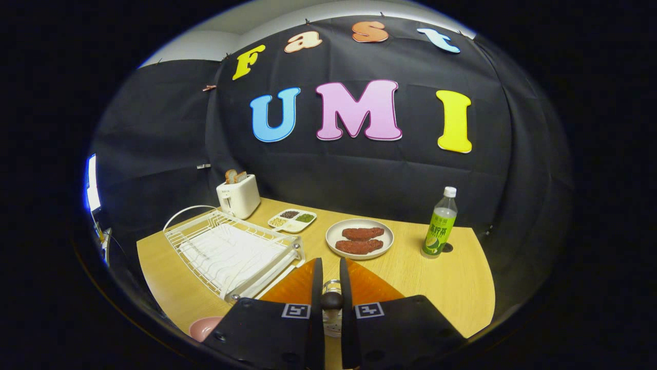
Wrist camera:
Prompt: How far apart are the spoon @ (332, 299) and the green bottle @ (440, 226) in real space, point to point?
[A] 0.34m [B] 0.11m [C] 0.60m [D] 0.20m
Response: [A]

Prompt: How far apart are point (274, 138) and the orange-brown plate @ (371, 288) in real space, point to point?
[A] 0.78m [B] 0.44m [C] 0.25m
Response: [A]

Prompt: How far apart are point (242, 263) and point (331, 126) in real space, point to point?
[A] 0.34m [B] 0.62m
Response: [B]

Prompt: How far apart are point (325, 173) and point (326, 178) in real space, point to point?
[A] 0.02m [B] 0.01m
Response: [A]

Prompt: How far apart are point (470, 148) and point (221, 140) in real space, point to point?
[A] 8.65m [B] 1.32m [C] 2.47m [D] 4.62m
Response: [B]

Prompt: If I'm looking through this camera, how far away is point (325, 173)?
[A] 2.15m [B] 1.22m [C] 0.69m
Response: [C]

